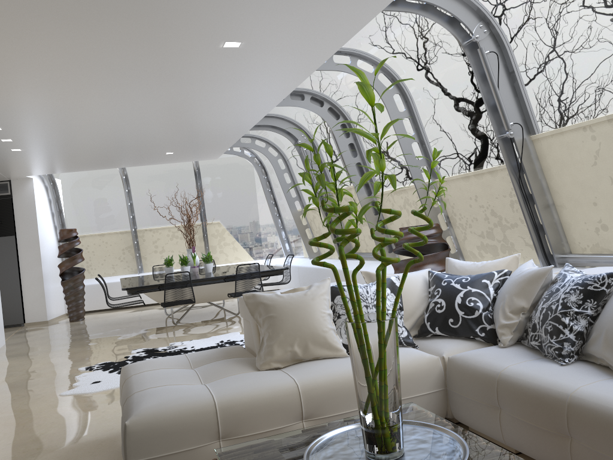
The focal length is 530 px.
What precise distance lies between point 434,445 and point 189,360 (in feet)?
7.01

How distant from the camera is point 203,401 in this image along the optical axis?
9.12ft

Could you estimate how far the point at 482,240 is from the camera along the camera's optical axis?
19.2 ft

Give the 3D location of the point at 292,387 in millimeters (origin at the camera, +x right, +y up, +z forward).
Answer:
(-77, -861, 2909)

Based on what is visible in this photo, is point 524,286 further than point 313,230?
No

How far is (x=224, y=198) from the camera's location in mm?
12018

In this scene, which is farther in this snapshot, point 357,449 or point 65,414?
point 65,414

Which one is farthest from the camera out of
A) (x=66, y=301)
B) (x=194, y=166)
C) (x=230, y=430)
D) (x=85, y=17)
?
(x=194, y=166)

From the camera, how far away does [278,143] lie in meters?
10.2

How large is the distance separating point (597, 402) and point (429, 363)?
1.08m

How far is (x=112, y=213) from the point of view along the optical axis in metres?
11.8

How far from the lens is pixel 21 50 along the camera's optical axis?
4.08 m

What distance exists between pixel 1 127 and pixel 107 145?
181cm

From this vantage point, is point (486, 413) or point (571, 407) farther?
point (486, 413)

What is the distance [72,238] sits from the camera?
10.6 m

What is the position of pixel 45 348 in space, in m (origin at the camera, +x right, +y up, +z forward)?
(-3.75, -1.71, 7.62)

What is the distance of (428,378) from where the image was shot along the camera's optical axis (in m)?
3.16

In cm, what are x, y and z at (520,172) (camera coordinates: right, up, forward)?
(192, 51, 477)

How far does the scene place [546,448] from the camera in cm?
248

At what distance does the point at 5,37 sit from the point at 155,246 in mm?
8505

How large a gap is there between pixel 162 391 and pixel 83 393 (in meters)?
2.46

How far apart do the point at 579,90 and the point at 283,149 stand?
6.66 meters

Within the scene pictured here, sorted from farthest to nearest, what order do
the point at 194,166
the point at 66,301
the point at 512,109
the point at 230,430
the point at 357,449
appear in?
the point at 194,166
the point at 66,301
the point at 512,109
the point at 230,430
the point at 357,449
